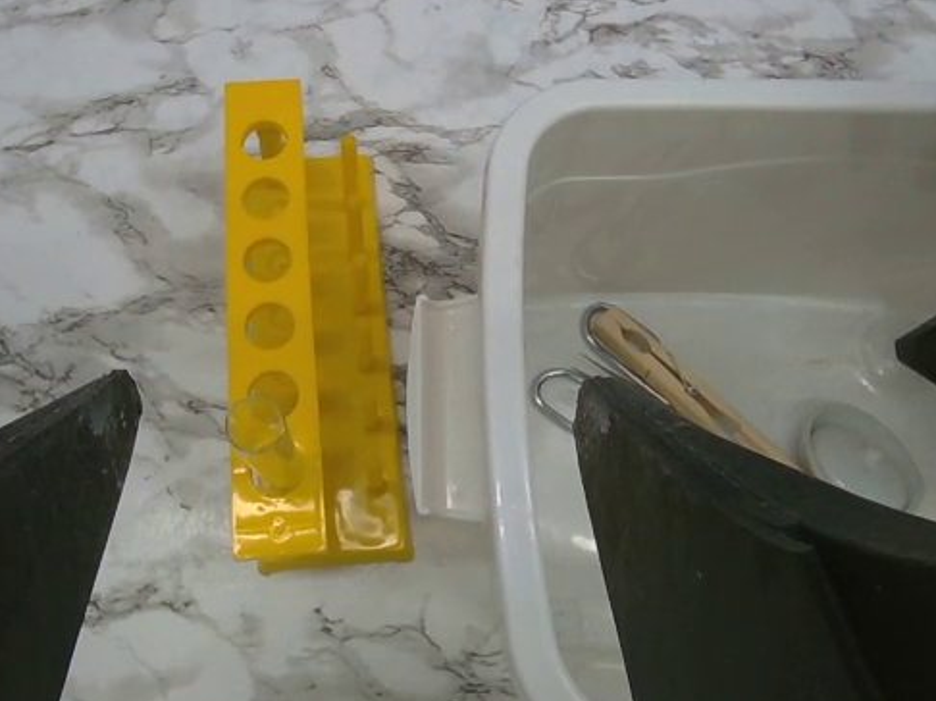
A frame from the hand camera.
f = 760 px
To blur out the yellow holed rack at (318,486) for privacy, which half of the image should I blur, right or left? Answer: left
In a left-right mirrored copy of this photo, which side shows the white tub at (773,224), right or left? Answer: left
